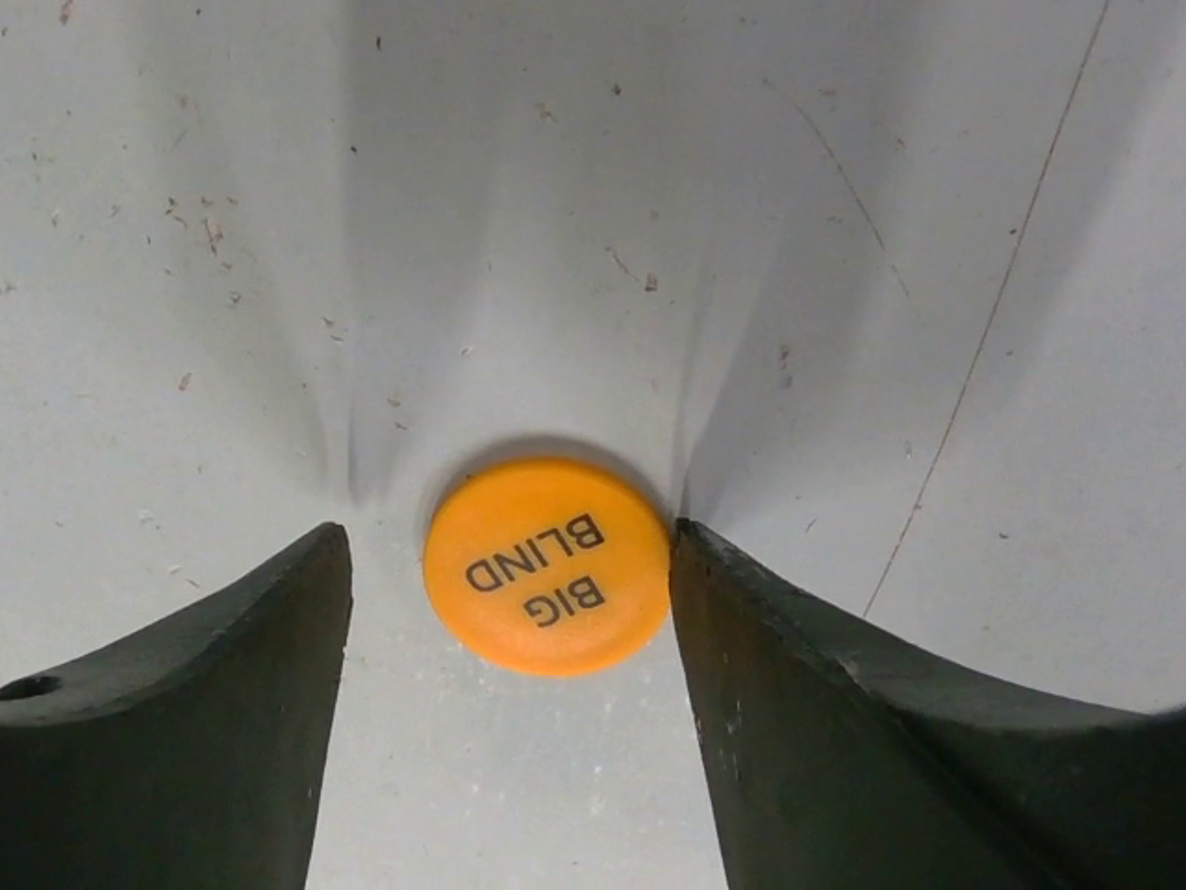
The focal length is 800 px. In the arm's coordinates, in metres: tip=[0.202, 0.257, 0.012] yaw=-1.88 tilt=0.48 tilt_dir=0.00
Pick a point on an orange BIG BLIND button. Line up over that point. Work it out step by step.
Orange BIG BLIND button: at (547, 547)
Going straight down, the gripper lands at: (510, 539)
Error right in the picture ≈ 0.007 m
Error up in the picture ≈ -0.001 m
Picture right, in the arm's axes = (cos(yaw), sin(yaw)) = (cos(-1.88), sin(-1.88)) = (-0.304, -0.953)
Picture up, in the arm's axes = (-sin(yaw), cos(yaw)) = (0.953, -0.304)
Move = error right × picture right + error up × picture up = 0.007 × (-0.304, -0.953) + (-0.001) × (0.953, -0.304) = (-0.003, -0.006) m
Target = tip + move = (0.202, 0.257) + (-0.003, -0.006) = (0.199, 0.251) m
Distance to move = √((-0.003)² + (-0.006)²) = 0.007 m
Lined up before moving (within 0.02 m)? 0.007 < 0.02, so yes
